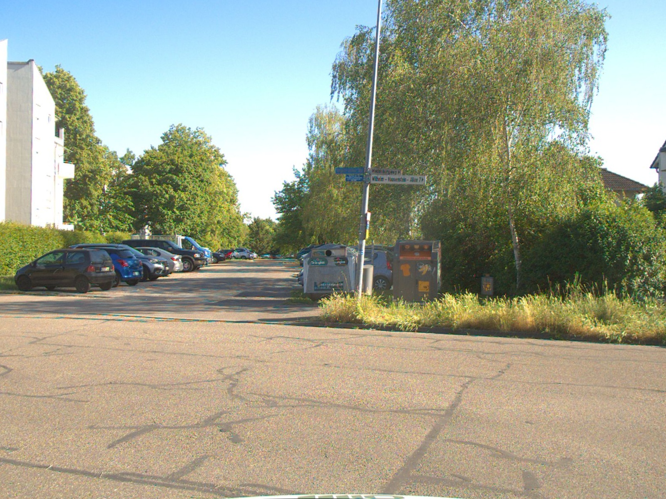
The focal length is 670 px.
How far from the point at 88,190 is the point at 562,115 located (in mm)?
61633

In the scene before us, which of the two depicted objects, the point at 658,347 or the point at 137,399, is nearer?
the point at 137,399

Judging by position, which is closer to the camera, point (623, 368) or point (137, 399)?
point (137, 399)

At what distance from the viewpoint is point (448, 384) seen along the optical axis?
803cm

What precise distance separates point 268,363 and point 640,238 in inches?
478

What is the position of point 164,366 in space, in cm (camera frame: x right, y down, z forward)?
(-227, 151, 902)

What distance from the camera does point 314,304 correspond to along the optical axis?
1895 cm

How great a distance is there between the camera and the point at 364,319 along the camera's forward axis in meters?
15.3

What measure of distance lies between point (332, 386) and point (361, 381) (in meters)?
0.45

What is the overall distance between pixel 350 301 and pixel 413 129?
35.5 feet

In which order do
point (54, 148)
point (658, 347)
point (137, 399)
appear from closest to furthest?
1. point (137, 399)
2. point (658, 347)
3. point (54, 148)

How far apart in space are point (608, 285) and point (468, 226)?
6557mm

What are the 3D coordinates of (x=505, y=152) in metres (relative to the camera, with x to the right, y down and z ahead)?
(4.97, -2.67, 19.47)

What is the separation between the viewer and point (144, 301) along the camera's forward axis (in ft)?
66.9

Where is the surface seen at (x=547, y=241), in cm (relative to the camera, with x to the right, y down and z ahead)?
(595, -22, 1876)

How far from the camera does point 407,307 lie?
721 inches

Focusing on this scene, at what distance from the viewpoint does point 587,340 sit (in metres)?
13.2

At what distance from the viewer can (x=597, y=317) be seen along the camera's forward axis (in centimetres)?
1446

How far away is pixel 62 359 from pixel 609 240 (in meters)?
13.8

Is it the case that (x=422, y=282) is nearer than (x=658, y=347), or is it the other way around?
(x=658, y=347)

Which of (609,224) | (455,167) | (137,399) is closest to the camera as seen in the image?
(137,399)

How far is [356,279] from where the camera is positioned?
19.1 metres

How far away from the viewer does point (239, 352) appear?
10.5 meters
